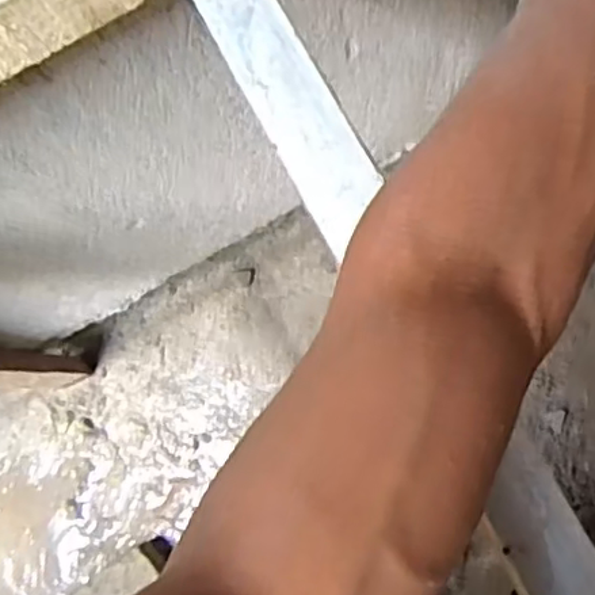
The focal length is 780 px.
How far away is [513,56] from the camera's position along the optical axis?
0.307 m

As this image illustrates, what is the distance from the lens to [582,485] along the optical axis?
1.138 meters

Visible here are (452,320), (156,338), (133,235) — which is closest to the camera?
(452,320)

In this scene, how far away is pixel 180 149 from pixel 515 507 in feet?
1.848

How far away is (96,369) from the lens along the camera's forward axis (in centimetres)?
135.9

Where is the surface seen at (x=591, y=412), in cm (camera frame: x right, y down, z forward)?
(45.1, 17.6, 115.7)

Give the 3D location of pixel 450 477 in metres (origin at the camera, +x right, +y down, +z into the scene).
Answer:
(0.047, 0.055, 0.232)

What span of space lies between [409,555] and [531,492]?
0.446 feet

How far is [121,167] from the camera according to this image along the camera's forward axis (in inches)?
30.68

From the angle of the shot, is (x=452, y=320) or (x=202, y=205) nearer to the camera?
(x=452, y=320)

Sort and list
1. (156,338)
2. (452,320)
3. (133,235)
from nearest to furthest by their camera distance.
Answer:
1. (452,320)
2. (133,235)
3. (156,338)

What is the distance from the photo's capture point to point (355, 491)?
8.75 inches

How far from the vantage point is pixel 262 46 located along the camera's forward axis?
15.13 inches

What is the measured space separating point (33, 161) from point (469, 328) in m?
0.535

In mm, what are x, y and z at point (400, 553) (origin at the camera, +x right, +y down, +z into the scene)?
(30, 74, 219)

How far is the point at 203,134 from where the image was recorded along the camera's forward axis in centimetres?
79.7

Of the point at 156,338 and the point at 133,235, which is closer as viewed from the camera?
the point at 133,235

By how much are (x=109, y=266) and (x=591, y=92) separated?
79.5cm

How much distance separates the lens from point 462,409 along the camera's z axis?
0.240 m

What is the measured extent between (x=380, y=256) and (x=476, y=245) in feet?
0.115

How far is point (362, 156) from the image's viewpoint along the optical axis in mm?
373

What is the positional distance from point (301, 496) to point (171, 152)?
61.8cm
